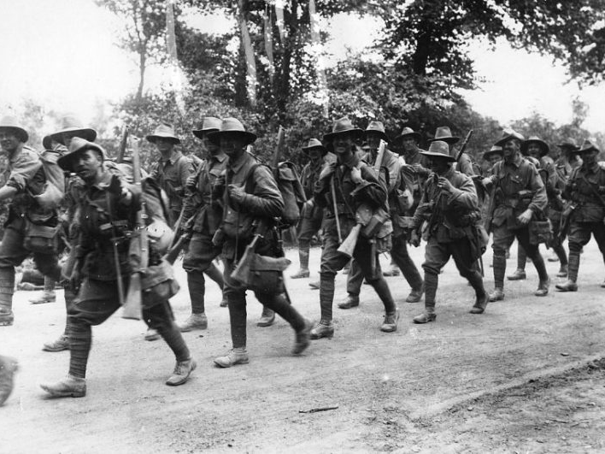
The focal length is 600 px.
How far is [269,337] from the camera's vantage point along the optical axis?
6131mm

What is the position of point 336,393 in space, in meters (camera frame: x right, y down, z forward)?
(0.25, 1.23, 4.46)

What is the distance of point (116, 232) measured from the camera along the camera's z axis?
4331 mm

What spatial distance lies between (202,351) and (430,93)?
13082 millimetres

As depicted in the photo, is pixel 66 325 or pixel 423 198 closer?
pixel 66 325

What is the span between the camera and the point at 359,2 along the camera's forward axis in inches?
577

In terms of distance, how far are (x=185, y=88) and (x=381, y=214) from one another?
8.47 metres

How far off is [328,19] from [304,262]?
721 cm

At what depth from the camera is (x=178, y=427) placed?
12.6 ft

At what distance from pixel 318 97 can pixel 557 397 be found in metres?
11.0

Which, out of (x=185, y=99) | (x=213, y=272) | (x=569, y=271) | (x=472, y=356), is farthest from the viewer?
(x=185, y=99)

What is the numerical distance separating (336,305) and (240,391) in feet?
10.5

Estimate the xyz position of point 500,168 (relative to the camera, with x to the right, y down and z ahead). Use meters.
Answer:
(2.71, -0.81, 8.26)

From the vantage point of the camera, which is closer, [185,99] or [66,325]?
[66,325]

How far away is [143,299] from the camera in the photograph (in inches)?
174

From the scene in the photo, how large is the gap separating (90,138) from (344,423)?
3495 mm

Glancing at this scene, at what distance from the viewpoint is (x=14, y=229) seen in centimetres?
626

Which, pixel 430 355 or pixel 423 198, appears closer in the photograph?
pixel 430 355

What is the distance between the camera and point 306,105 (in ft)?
46.6

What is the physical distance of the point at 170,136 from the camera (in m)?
6.72

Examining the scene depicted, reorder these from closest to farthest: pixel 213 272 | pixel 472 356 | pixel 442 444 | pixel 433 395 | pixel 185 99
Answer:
pixel 442 444 → pixel 433 395 → pixel 472 356 → pixel 213 272 → pixel 185 99

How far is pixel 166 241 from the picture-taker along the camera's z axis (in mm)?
4556

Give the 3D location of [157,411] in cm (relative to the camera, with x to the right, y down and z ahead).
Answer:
(-99, 126, 411)
